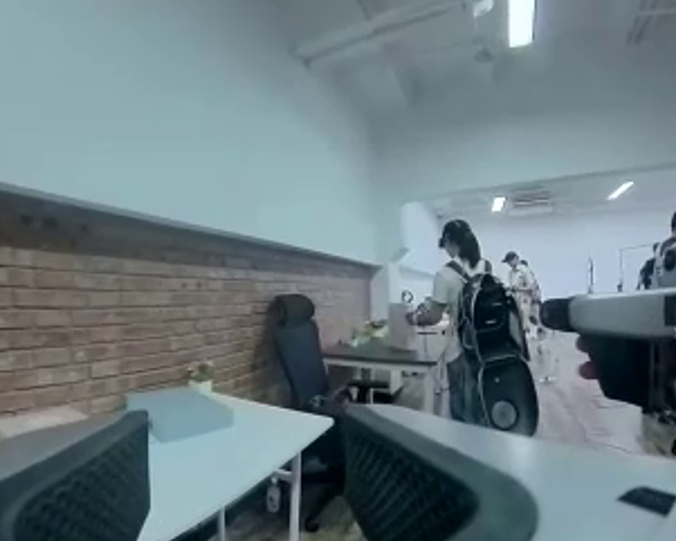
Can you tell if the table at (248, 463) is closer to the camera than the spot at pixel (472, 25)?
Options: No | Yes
Yes
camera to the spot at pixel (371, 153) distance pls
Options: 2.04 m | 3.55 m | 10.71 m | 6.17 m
3.55 m
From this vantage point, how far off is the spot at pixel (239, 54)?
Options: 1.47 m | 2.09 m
1.47 m
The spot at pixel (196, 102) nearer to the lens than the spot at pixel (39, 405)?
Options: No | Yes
No
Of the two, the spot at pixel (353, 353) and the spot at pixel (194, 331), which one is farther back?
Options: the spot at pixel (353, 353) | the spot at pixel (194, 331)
the spot at pixel (353, 353)
